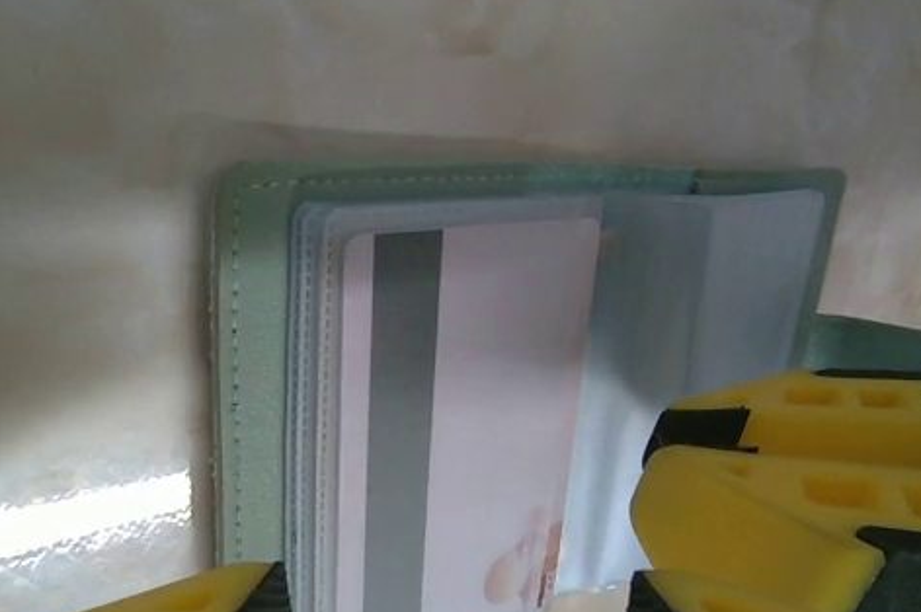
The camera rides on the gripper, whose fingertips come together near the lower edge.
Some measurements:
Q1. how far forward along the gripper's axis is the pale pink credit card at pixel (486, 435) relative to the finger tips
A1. About 5.1 cm.

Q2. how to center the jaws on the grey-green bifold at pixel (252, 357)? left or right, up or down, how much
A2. Move the gripper 3.3 cm to the left and 1.4 cm up.

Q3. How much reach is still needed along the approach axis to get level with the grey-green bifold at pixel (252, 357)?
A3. That'd be 3.6 cm.

